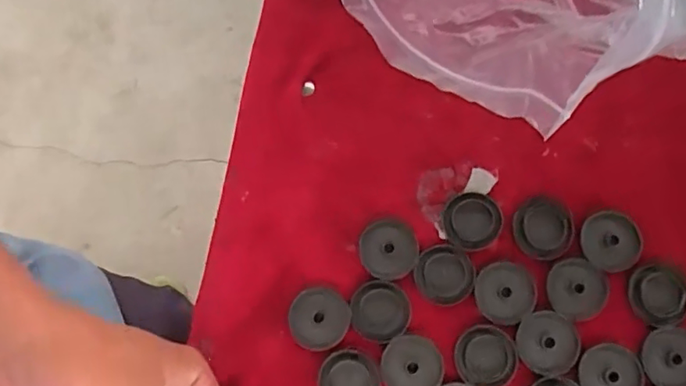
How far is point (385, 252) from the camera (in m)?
0.321
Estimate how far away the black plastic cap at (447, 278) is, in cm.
31.7
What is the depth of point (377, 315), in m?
0.312
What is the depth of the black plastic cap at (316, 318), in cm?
31.4
